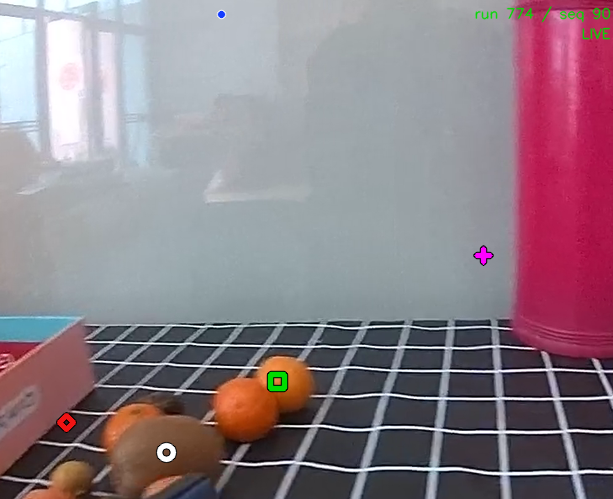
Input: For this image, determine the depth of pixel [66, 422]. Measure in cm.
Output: ~42.2 cm
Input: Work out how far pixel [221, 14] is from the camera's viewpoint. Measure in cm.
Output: ~60.2 cm
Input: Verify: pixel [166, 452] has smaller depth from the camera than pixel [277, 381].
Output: yes
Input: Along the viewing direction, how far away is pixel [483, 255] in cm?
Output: ~58.2 cm
